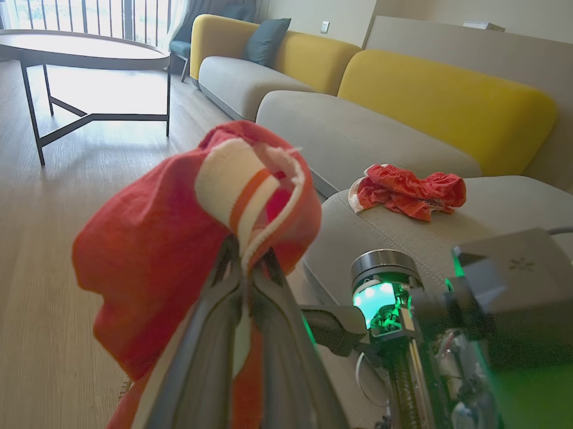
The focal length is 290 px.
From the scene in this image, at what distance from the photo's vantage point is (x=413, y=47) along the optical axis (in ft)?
6.481

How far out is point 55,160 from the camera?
3.890 ft

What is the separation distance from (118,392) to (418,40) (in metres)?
2.377

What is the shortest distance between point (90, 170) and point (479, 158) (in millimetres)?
1738

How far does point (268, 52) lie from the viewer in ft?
8.106

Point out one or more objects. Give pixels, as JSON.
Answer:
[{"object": "seat", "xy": [413, 250]}]

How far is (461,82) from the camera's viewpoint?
4.649 ft

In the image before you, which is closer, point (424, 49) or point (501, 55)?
point (501, 55)

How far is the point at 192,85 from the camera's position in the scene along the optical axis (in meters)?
2.822

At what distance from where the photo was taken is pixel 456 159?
1218mm

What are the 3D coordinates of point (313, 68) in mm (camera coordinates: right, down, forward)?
(193, -1094, 2168)

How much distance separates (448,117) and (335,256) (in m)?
1.127

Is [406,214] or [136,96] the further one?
[136,96]

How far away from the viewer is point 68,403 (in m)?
0.526

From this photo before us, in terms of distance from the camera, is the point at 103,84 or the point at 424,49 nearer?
the point at 424,49

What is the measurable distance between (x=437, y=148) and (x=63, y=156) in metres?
1.646

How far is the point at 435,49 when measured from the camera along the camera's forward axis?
1.864m

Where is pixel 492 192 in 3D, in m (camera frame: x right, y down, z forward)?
(0.609, -0.068, 0.921)
